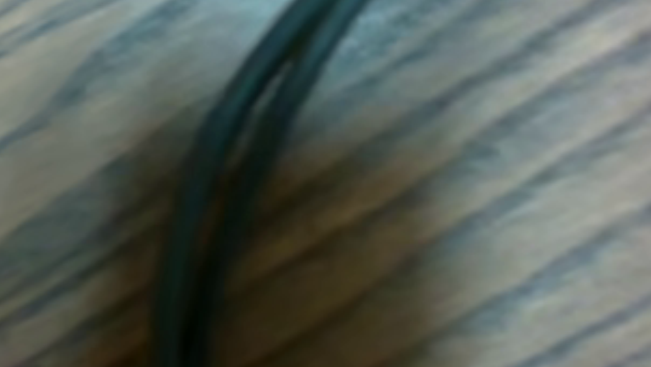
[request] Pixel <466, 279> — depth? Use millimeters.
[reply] 99 millimeters
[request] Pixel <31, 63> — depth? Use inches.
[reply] 3.6 inches
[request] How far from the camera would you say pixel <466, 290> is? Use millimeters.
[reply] 99 millimeters
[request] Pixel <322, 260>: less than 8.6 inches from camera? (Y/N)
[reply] Y
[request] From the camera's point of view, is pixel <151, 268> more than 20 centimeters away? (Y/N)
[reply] N
